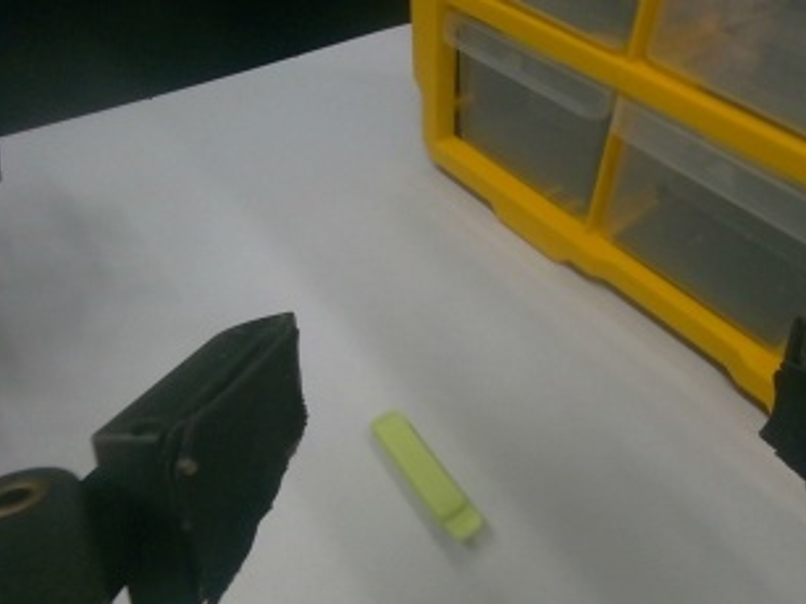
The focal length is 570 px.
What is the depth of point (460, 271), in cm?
32.4
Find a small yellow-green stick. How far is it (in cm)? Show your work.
Location: (439, 492)
Edges: (380, 417), (472, 535)
Apparent size = √((472 - 380)² + (535 - 417)²) = 150 px
Physical size ≈ 6.4 cm
Depth = focal length · physical size / apparent size = 570 · 6.4 / 150 = 24.3 cm
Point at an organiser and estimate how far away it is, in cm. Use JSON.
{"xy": [744, 237], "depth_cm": 24.4}
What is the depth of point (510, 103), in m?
0.317
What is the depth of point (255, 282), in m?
0.310
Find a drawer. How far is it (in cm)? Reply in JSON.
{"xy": [531, 108], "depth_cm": 30.5}
